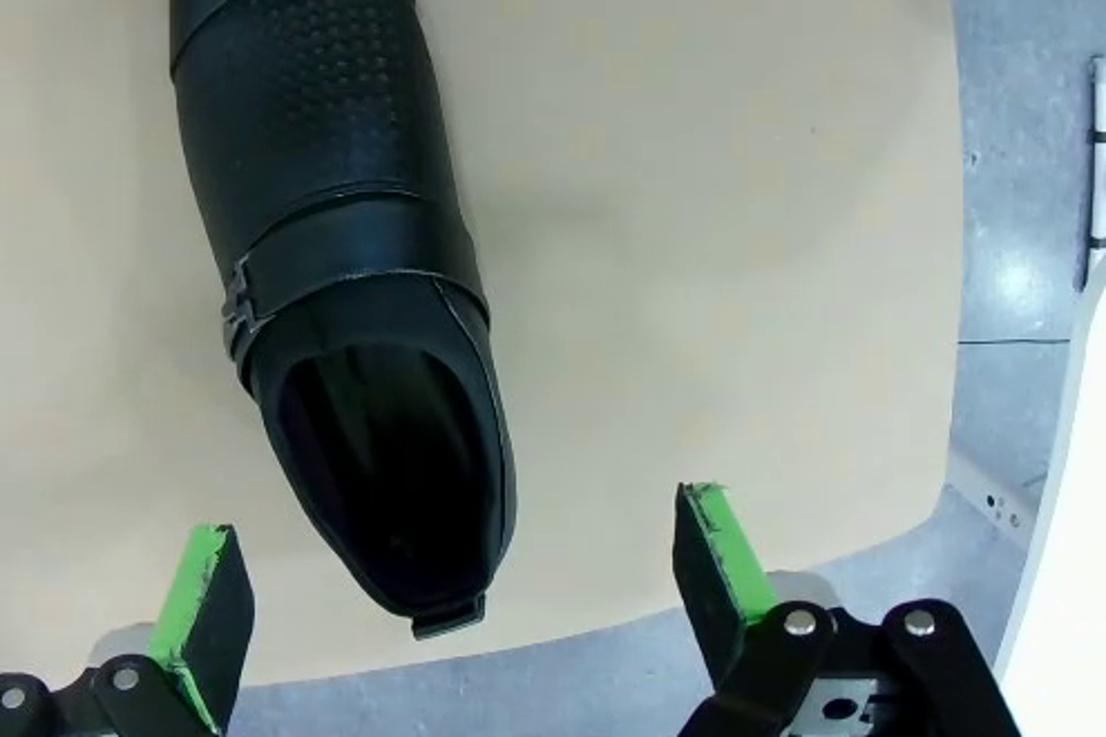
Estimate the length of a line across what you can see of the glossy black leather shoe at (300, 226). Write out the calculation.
Actual span: about 7.7 cm
Endpoints: (212, 246), (454, 192)
Apparent span = sqrt((454 - 212)^2 + (246 - 192)^2) = 248 px
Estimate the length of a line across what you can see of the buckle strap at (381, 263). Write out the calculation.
Actual span: about 7.2 cm
Endpoints: (226, 296), (471, 244)
Apparent span = sqrt((471 - 226)^2 + (296 - 244)^2) = 250 px
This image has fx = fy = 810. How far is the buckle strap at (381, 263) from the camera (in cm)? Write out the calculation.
Distance = focal length * actual span / apparent span = 810 * 7.2 / 250 = 23.3 cm
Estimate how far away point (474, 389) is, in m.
0.222
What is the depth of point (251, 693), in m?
1.428
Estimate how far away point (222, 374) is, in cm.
31.3
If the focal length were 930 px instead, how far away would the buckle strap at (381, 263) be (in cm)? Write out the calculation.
Distance = focal length * actual span / apparent span = 930 * 7.2 / 250 = 26.8 cm
